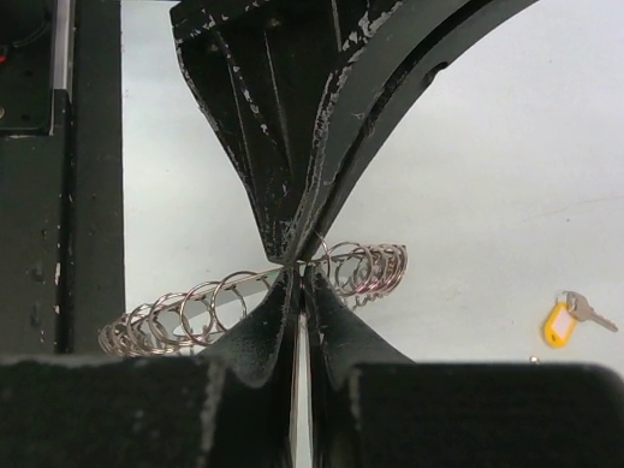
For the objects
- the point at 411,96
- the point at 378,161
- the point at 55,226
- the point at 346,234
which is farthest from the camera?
the point at 378,161

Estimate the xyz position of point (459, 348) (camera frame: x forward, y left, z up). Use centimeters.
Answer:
(37.2, -11.6, -9.0)

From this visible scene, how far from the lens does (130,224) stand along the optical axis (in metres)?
0.342

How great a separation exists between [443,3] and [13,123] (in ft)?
1.146

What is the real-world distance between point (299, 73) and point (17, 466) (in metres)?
0.109

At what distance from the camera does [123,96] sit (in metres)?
0.377

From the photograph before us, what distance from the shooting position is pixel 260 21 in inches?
4.69

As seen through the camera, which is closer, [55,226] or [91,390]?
[91,390]

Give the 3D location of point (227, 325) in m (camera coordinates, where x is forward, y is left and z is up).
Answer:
(0.333, 0.059, -0.064)

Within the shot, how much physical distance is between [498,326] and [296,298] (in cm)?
32.1

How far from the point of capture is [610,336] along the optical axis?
1.353ft

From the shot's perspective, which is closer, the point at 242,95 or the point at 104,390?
the point at 104,390

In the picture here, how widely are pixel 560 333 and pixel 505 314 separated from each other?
0.156ft

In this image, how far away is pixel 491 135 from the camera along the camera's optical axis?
1.513ft

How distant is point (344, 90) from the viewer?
0.341ft

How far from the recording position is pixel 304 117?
12.6 centimetres

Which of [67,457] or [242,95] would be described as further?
[242,95]

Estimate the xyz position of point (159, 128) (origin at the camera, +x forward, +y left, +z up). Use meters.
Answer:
(0.374, 0.123, 0.085)

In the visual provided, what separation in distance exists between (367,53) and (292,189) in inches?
2.11

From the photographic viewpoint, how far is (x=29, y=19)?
34.7 cm

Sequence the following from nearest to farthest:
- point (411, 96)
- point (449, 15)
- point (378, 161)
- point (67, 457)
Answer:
1. point (67, 457)
2. point (449, 15)
3. point (411, 96)
4. point (378, 161)

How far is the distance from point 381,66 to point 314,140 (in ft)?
0.084

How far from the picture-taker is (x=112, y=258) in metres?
0.331
